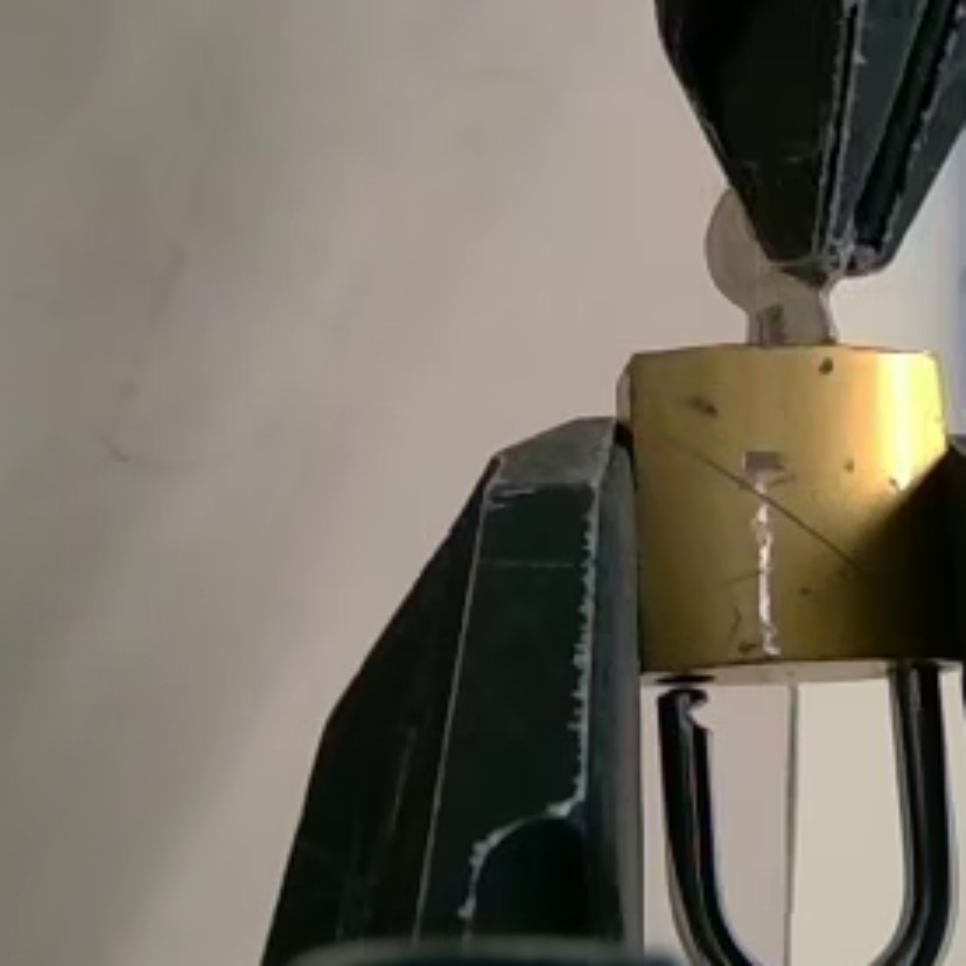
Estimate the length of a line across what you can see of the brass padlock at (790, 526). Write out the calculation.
Real span ≈ 2.3 cm
Opposite edges: (779, 344), (799, 662)
Span in the image = √((799 − 779)² + (662 − 344)²) = 319 px
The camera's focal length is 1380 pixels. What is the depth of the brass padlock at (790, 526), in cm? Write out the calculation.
Depth = focal length × real span / span in the image = 1380 × 2.3 / 319 = 9.9 cm
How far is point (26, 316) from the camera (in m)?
0.159
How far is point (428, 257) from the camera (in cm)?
22.3
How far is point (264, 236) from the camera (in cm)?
19.3
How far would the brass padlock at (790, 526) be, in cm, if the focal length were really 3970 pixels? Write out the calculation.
Depth = focal length × real span / span in the image = 3970 × 2.3 / 319 = 28.6 cm
